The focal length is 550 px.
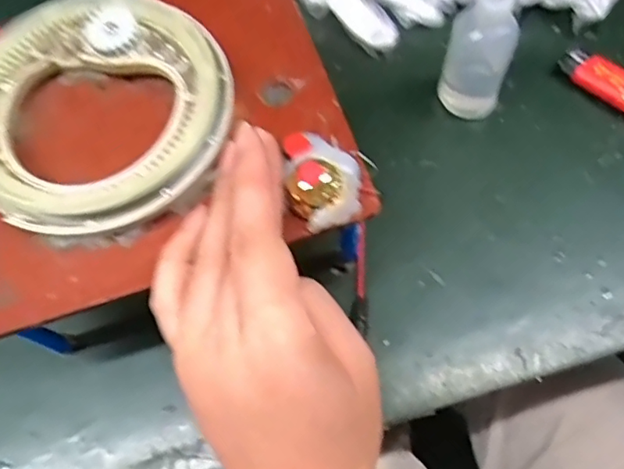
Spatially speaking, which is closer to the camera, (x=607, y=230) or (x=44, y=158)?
(x=44, y=158)

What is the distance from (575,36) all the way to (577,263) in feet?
0.54

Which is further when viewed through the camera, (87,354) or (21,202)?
(87,354)

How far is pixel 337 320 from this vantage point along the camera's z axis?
0.24m

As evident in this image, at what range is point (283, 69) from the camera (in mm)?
290

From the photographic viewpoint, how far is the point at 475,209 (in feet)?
1.15

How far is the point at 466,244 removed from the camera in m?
0.34

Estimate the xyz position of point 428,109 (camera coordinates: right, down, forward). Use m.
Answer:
(0.079, -0.086, 0.378)

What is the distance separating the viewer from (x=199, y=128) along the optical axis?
0.836 feet

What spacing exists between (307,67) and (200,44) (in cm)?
5.5

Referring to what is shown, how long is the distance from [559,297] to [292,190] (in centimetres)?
18.2

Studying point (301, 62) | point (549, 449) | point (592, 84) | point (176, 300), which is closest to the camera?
point (176, 300)

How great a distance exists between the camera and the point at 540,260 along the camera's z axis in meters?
0.33

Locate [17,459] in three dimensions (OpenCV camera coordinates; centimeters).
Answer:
(-16.5, 12.6, 30.8)

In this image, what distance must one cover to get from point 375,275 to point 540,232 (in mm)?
105

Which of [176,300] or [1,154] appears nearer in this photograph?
[176,300]

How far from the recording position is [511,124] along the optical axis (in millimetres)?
374

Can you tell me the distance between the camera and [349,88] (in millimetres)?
389

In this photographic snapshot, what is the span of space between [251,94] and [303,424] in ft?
0.54

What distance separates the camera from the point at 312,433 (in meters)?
0.21

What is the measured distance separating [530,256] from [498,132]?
9.0cm

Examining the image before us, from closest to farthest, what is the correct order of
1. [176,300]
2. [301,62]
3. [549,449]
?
[176,300], [301,62], [549,449]

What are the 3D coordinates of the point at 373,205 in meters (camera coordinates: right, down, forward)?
(0.029, -0.013, 0.258)
